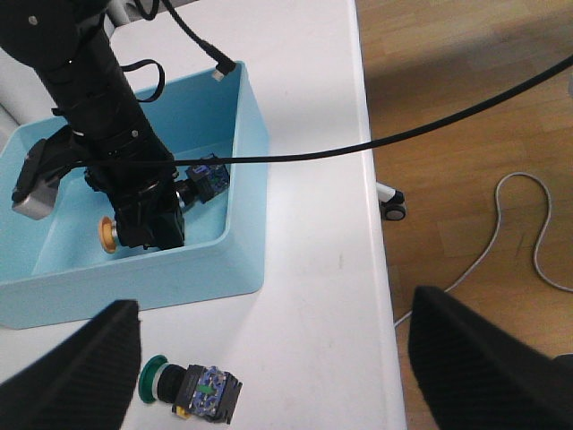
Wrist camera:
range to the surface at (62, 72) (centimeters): 30.8
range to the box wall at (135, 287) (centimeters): 38.5
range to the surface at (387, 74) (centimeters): 161.6
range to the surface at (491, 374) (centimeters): 7.5
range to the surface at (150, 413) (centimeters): 36.7
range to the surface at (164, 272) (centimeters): 36.6
